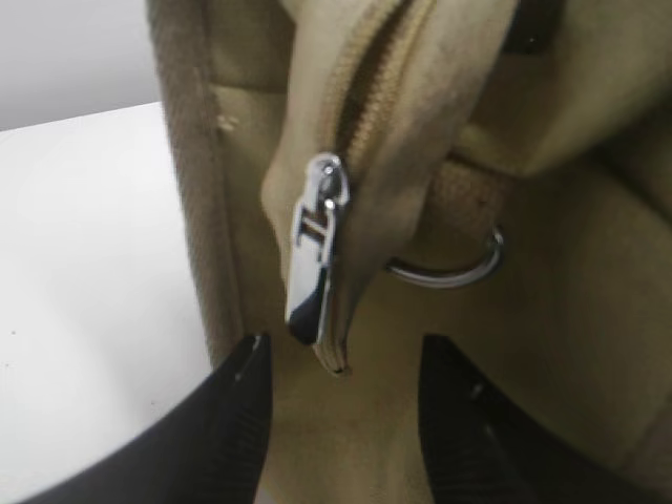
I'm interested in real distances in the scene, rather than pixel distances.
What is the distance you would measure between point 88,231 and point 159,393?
0.119m

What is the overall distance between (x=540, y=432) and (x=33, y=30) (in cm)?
42.3

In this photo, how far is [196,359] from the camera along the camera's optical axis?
0.225m

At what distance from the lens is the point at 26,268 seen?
0.853 ft

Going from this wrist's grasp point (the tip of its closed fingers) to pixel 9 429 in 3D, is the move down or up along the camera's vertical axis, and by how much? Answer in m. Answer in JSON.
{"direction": "down", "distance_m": 0.040}

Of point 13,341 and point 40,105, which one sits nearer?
point 13,341

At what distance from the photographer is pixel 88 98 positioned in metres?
0.422

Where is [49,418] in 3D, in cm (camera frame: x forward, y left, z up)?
(19.8, 10.9, -7.0)

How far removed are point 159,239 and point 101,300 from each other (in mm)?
50

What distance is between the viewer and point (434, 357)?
0.344ft

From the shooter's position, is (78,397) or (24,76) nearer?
(78,397)

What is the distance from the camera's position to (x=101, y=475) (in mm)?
67

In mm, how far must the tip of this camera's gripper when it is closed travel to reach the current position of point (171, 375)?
124

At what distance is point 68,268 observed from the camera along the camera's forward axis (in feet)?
0.862

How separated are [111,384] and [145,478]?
0.163 metres

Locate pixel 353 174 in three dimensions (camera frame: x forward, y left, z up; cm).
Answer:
(7.9, -0.3, 0.9)

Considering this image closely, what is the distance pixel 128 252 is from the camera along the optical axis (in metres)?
0.276

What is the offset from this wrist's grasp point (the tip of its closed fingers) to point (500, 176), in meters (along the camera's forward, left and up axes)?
(-0.034, -0.025, 0.041)

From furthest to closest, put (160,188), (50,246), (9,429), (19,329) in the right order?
(160,188) → (50,246) → (19,329) → (9,429)

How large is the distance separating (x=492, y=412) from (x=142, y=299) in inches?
8.02

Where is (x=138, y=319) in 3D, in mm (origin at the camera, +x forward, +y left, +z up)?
(240, 91, -39)

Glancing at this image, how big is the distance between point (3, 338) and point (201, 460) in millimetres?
199

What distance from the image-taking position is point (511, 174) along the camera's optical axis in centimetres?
8.6

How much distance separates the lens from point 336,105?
0.250 ft

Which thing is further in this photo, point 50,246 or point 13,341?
point 50,246

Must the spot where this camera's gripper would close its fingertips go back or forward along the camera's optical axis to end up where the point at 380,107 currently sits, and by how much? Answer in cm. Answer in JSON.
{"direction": "back", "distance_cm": 4.6}

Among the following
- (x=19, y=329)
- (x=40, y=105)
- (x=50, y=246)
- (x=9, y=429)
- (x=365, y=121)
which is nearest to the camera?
(x=365, y=121)
